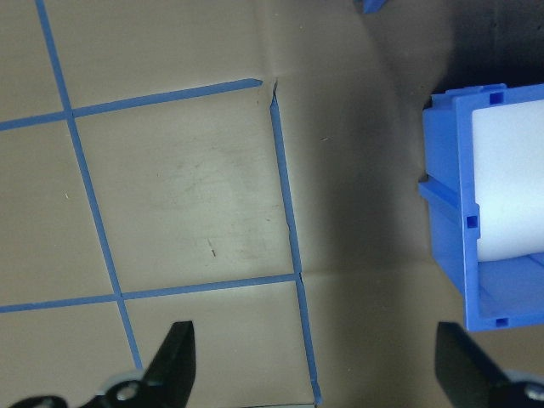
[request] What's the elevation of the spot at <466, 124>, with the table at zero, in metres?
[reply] roughly 0.134m
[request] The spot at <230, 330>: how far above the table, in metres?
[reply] roughly 0.000m
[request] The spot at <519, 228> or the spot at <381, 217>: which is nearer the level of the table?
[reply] the spot at <381, 217>
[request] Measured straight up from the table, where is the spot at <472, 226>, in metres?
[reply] roughly 0.126m
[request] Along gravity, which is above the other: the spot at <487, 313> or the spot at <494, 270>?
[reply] the spot at <487, 313>
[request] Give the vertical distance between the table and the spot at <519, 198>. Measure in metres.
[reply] roughly 0.018m
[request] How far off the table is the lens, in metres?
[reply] roughly 0.453m
